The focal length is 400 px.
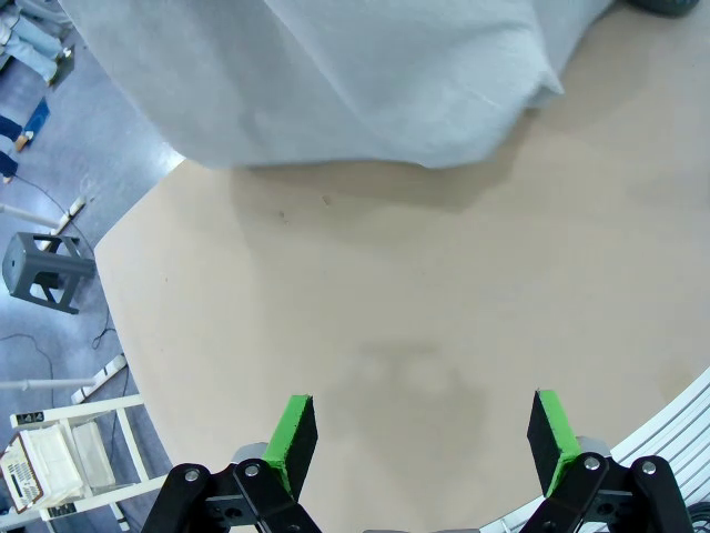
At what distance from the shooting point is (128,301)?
1.713 ft

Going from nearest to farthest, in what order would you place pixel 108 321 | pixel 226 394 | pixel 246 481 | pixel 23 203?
pixel 246 481, pixel 226 394, pixel 108 321, pixel 23 203

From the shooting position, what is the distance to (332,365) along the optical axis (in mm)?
424

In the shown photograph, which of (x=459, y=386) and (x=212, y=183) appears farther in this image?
(x=212, y=183)

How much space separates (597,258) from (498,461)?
0.231m

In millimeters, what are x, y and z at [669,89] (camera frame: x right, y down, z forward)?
(391, -226, 347)

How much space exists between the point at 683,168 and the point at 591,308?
0.209 m

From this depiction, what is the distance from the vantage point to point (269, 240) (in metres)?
0.465

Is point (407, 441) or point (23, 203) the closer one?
point (407, 441)

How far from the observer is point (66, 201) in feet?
6.171

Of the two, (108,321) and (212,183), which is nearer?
(212,183)

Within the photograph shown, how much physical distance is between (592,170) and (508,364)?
227 millimetres

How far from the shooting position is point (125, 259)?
533mm

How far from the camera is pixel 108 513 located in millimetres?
1600

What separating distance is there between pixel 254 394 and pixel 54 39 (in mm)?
3265

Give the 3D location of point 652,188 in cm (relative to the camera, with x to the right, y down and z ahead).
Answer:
(32.8, -9.2, 34.7)

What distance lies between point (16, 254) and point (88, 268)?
15.88 inches

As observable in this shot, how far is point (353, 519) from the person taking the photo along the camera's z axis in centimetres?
39.4

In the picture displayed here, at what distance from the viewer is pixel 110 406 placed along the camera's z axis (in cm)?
136.1

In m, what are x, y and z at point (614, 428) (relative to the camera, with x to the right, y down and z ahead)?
(0.268, 0.161, 0.331)

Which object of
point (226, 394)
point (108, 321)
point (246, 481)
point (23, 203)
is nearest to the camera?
point (246, 481)

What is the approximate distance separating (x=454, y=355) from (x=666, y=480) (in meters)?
0.326

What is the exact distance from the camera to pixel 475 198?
1.324ft
